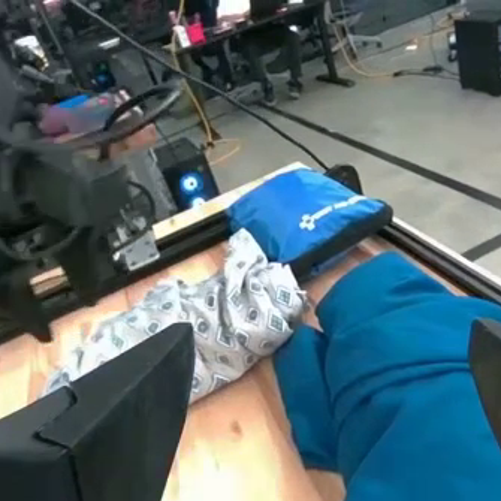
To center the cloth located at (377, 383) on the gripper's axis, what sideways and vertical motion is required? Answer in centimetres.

4.8 cm to the right, 15.0 cm down.

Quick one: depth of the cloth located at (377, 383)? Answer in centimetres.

Approx. 36.0 cm.

